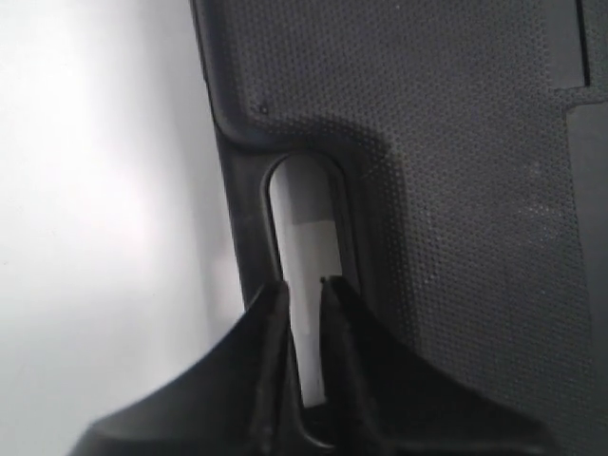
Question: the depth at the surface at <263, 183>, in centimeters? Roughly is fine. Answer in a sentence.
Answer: From the viewpoint of this photo, the surface at <263, 183> is 14 centimeters away.

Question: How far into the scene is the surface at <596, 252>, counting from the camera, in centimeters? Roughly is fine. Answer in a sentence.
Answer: The estimated depth of the surface at <596, 252> from the camera is 14 centimeters.

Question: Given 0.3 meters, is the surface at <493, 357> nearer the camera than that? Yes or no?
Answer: Yes.

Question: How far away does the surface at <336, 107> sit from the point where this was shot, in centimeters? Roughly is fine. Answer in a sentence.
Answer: Along the camera's viewing axis, the surface at <336, 107> is 13 centimeters out.

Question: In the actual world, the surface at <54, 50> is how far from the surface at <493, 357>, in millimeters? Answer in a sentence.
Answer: The vector from the surface at <54, 50> to the surface at <493, 357> has a length of 178 millimeters.

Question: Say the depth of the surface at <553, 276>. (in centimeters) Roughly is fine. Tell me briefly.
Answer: The surface at <553, 276> sits 14 centimeters from the camera.

